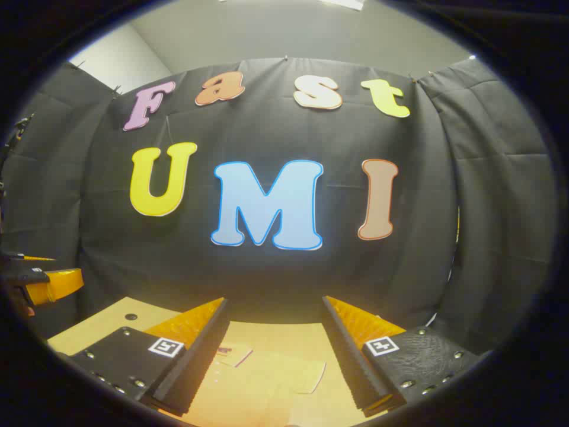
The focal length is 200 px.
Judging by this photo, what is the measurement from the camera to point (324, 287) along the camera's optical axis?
0.602 metres

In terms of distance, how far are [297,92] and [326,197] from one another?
0.505 m

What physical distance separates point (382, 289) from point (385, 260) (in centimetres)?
13.8

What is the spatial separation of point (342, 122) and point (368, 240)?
0.491 m

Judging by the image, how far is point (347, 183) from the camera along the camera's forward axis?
0.597 metres

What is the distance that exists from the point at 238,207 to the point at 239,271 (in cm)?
23.7

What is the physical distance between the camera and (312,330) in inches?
21.87

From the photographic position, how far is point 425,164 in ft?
1.955

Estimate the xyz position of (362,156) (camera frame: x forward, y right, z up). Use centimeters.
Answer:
(60.3, 27.4, 22.5)

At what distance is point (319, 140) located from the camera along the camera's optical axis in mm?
605

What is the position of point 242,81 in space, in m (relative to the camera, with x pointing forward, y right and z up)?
(0.636, -0.176, 0.665)

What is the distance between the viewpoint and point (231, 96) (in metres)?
0.638

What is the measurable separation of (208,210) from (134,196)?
339 millimetres

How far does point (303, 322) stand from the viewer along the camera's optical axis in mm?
607

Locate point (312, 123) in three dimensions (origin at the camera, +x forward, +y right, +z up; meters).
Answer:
(0.610, 0.104, 0.368)

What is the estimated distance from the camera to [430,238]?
0.536m

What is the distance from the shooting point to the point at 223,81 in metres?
0.645

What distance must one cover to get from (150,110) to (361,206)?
1016 mm
